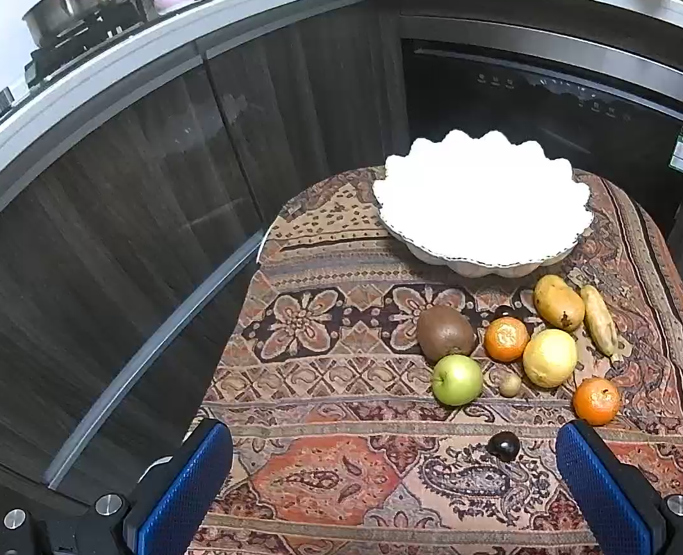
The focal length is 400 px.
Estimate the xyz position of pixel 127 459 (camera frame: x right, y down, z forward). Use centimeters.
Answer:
(-38.8, 30.4, 56.5)

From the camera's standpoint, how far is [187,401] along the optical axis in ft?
2.144

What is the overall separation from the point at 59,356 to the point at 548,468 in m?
0.590

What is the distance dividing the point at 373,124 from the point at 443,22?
10.66 inches

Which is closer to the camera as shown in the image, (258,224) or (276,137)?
(276,137)

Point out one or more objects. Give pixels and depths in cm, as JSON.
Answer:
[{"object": "kiwi", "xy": [446, 331], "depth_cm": 36.3}, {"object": "small brown fruit", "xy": [509, 382], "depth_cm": 33.8}, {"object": "dark plum", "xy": [504, 445], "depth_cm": 29.7}, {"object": "small banana", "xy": [600, 318], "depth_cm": 35.3}, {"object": "white scalloped bowl", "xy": [484, 207], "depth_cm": 53.0}, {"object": "mango", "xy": [557, 302], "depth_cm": 37.0}]

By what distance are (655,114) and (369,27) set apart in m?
0.538

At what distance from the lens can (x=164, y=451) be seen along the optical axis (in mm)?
636

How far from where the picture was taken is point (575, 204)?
1.447ft

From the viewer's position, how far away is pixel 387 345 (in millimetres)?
411

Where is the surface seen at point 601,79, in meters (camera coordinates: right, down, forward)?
(0.402, -0.336, 0.476)

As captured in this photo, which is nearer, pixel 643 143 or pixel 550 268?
pixel 550 268

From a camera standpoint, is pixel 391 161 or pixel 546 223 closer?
pixel 546 223

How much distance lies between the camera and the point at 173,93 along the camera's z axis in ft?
1.454

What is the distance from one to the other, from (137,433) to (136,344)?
0.551 ft

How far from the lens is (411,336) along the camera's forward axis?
0.416 metres

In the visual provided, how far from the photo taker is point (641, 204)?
0.561 m

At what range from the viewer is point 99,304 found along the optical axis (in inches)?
18.26
